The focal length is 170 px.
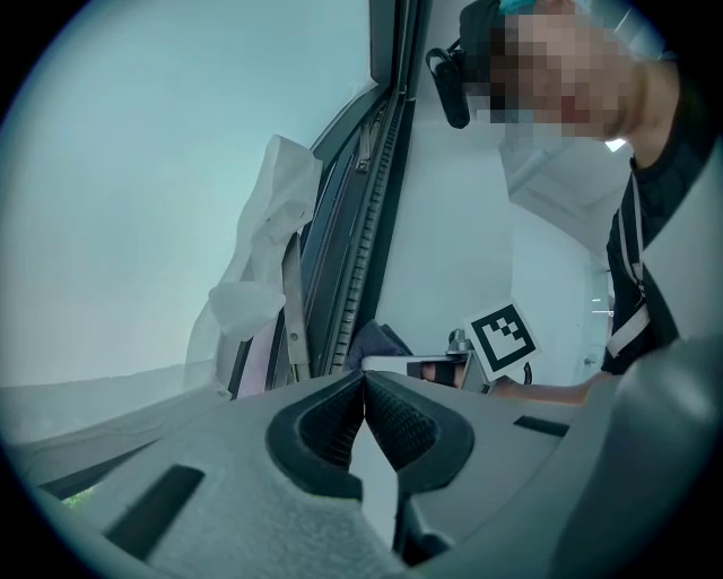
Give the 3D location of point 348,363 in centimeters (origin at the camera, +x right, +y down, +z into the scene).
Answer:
(-1.7, 10.2, 21.3)

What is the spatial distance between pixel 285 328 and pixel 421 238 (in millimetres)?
284

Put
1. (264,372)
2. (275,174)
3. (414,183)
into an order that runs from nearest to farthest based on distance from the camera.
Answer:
(275,174) → (264,372) → (414,183)

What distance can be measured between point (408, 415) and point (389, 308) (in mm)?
217

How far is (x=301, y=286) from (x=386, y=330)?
14.0cm

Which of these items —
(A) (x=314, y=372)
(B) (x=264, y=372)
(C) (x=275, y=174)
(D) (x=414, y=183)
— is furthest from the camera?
(D) (x=414, y=183)

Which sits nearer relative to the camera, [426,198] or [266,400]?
[266,400]

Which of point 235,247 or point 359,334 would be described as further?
point 359,334

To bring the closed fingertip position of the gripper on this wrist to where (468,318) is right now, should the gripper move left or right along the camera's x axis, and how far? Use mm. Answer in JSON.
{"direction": "right", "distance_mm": 97}

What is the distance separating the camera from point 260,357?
0.283 m

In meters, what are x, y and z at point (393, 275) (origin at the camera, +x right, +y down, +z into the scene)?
(0.055, -0.020, 0.287)

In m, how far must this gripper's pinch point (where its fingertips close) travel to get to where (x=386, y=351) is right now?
0.098

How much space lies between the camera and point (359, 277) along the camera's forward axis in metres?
0.234

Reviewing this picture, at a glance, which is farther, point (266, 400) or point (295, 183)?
point (295, 183)

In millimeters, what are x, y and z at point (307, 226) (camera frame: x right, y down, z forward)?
(-96, -108, 290)

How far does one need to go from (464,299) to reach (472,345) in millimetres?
146

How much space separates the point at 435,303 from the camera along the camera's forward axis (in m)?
0.277

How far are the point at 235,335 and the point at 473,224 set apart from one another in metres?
0.426

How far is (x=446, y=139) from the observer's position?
0.323 m

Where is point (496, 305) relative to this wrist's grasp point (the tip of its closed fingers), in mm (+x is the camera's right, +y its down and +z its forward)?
(128, -34, 35)

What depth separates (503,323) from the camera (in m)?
0.135

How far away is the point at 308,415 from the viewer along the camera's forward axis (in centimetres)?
6.0

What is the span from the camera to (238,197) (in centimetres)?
16.4

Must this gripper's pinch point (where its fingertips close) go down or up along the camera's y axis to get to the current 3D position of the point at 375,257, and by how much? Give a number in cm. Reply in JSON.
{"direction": "up", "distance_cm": 10.1}

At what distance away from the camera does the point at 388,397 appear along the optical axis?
0.080m

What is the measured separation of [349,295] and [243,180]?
20.1cm

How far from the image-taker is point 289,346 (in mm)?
234
